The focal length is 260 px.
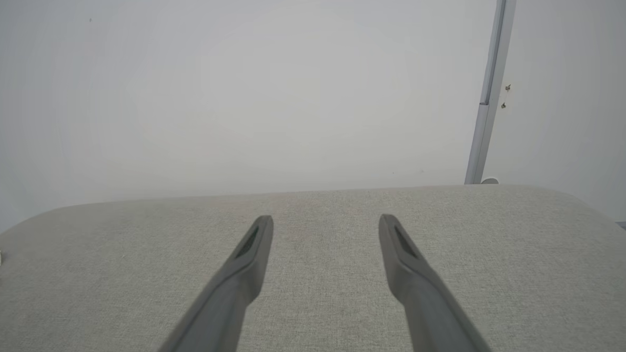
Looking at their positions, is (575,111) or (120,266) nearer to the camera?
(120,266)

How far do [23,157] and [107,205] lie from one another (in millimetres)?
386

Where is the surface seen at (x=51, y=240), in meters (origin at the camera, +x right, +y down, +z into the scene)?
(-0.445, 0.109, 0.440)

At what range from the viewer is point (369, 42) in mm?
514

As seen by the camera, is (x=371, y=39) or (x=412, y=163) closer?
(x=371, y=39)

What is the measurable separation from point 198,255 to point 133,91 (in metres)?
0.44

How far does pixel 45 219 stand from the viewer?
1.734 feet

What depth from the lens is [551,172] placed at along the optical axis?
0.65 m

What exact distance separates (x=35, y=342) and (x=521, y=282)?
511 mm

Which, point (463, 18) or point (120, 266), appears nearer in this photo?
point (120, 266)

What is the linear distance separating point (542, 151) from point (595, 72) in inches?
7.91

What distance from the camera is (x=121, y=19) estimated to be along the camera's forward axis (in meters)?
0.51

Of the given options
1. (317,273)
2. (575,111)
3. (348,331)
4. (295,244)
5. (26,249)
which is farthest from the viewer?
(575,111)

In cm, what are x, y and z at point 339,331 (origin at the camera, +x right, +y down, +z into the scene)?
(2.4, 14.2, 23.7)

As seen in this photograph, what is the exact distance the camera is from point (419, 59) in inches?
20.53

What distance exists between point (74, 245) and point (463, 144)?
0.76 m

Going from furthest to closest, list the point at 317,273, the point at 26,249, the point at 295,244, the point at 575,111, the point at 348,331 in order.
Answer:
the point at 575,111 → the point at 26,249 → the point at 295,244 → the point at 317,273 → the point at 348,331

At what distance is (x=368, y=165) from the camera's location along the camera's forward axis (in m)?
0.63

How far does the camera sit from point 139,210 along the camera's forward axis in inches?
19.28

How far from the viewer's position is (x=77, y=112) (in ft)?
1.98

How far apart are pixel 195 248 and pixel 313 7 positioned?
0.46m

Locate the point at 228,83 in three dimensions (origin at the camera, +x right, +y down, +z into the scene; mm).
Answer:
(-178, -196, 560)

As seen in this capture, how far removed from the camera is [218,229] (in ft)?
1.29
